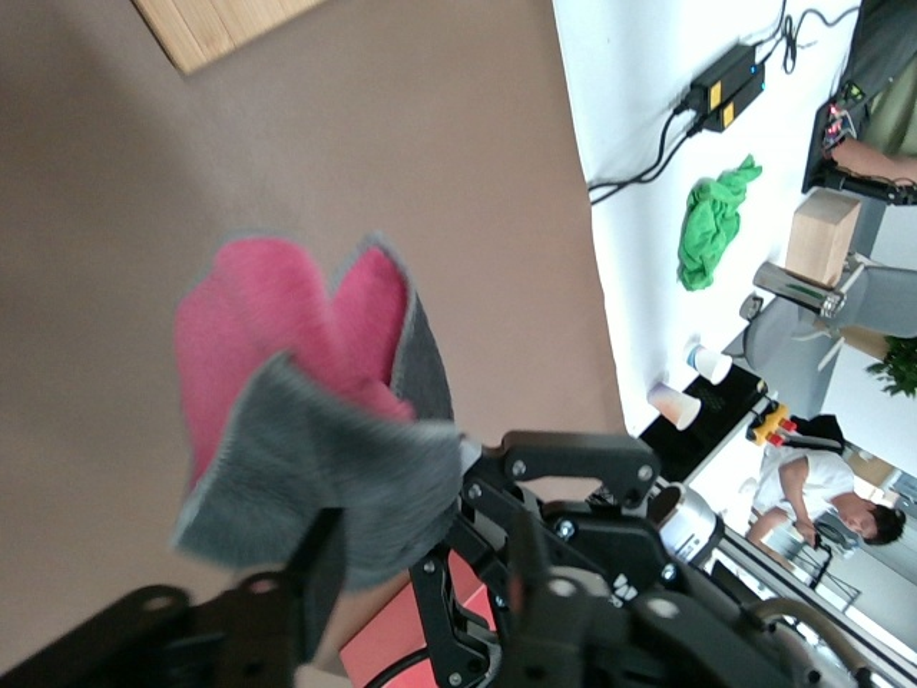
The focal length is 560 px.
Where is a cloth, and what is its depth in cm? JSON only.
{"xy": [711, 218], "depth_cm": 95.6}
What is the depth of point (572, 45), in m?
0.603
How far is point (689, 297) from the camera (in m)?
1.108
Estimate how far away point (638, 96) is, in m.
0.711
